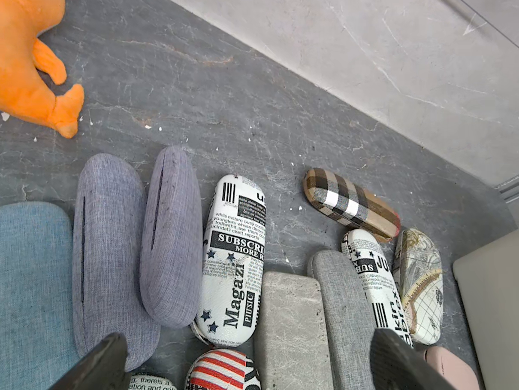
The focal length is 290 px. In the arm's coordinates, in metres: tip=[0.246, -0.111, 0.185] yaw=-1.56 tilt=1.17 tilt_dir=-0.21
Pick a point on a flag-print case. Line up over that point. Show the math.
Flag-print case: at (224, 389)
Spot straight below the gripper: (157, 389)
Offset right in the image ≈ 0.048 m
Offset up in the image ≈ 0.000 m
Image right, in the arm's axes = (cos(yaw), sin(yaw)) = (cos(-1.56), sin(-1.56)) = (0.011, -1.000)
Image up, in the arm's axes = (-sin(yaw), cos(yaw)) = (1.000, 0.011)
Move = offset right * image right + offset up * image up = 0.048 * (0.011, -1.000) + 0.000 * (1.000, 0.011) = (0.001, -0.048) m
Goal = tip + move = (0.246, -0.111) + (0.001, -0.048) = (0.247, -0.159) m
Length of the move = sqrt(0.001^2 + (-0.048)^2) = 0.048 m
Lined up before moving (within 0.02 m)? 0.048 >= 0.02, so no
